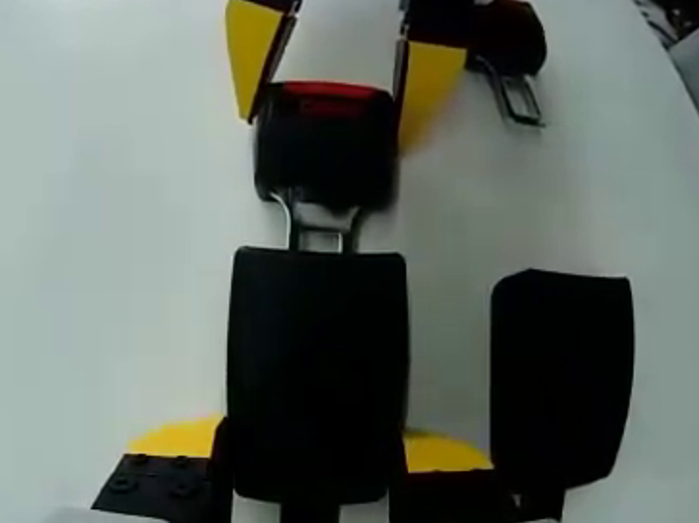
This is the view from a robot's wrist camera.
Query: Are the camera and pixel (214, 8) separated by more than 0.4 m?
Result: No.
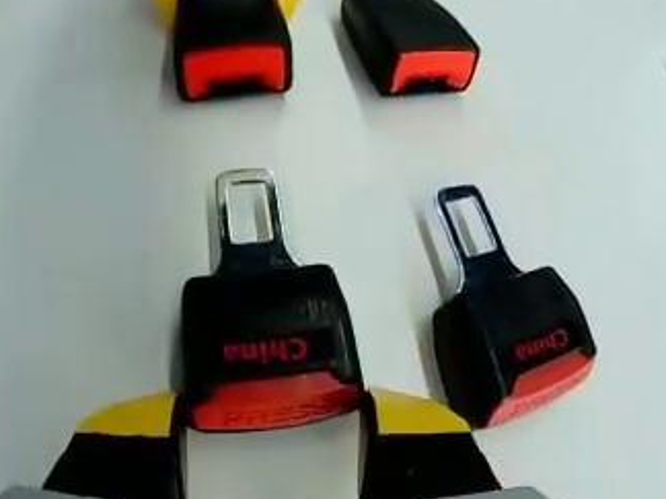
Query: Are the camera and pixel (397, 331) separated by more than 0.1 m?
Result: Yes.
